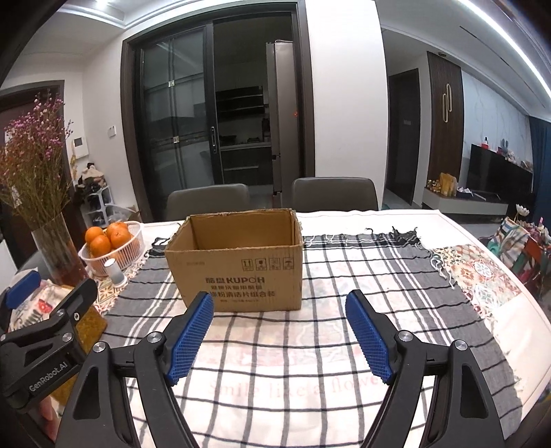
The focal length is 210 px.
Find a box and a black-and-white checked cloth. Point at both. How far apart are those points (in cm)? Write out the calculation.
Box: at (241, 257), depth ~ 32.5 cm
Black-and-white checked cloth: at (280, 378), depth ~ 27.1 cm
Gap across the image ~ 19.2 cm
Depth gap = 32.5 - 27.1 = 5.4 cm
Distance = sqrt(gap across the image**2 + depth gap**2) = sqrt(19.2**2 + 5.4**2) = 19.9 cm
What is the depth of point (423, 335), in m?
0.296
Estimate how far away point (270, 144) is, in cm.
316.7
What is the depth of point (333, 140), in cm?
140.4
